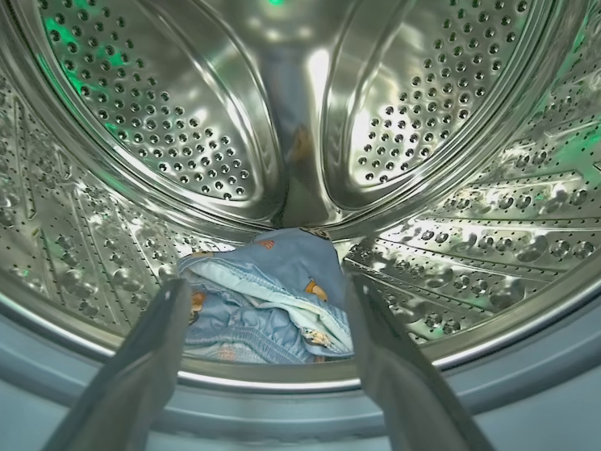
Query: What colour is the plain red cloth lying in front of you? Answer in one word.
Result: Blue
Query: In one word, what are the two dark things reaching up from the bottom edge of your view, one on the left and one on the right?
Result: Fingers
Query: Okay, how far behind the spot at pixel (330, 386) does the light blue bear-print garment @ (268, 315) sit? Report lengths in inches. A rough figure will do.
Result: About 4 inches further away.
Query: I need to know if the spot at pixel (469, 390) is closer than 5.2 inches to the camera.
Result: no
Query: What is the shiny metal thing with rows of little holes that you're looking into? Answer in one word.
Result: Drum
